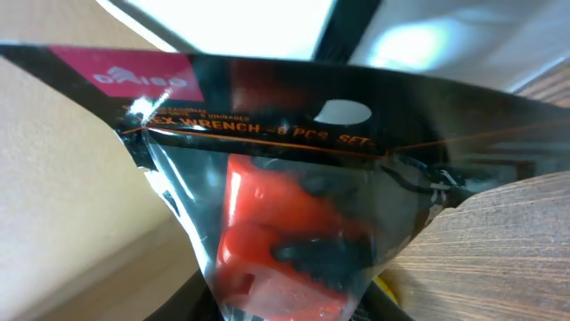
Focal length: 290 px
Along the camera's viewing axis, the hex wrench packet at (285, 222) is 2.4 inches out.
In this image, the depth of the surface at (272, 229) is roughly 2.4 inches.
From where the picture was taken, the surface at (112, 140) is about 12.2 inches away.
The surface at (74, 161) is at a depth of 11.8 inches.
